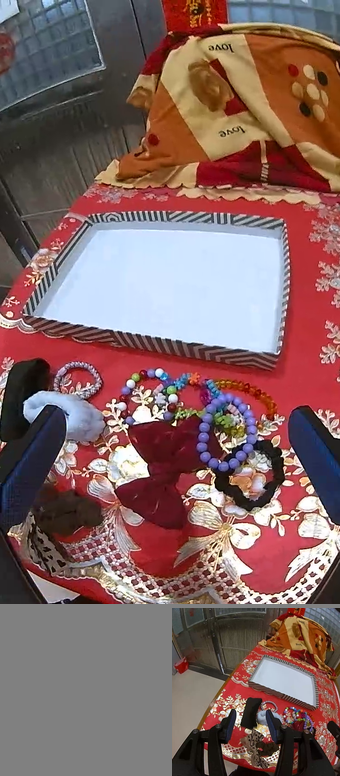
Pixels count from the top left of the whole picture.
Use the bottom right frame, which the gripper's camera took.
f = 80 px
1. does the camera sit more than 0.2 m from the surface at (256, 704)
Yep
2. does the camera sit more than 0.3 m from the brown scrunchie near (267, 748)
Nope
3. does the camera sit more than 0.08 m from the leopard-print ribbon bow near (255, 744)
Yep
4. does the camera sit more than 0.5 m from the surface at (193, 718)
Yep
5. does the camera sit more than 3.3 m from the surface at (221, 674)
Nope
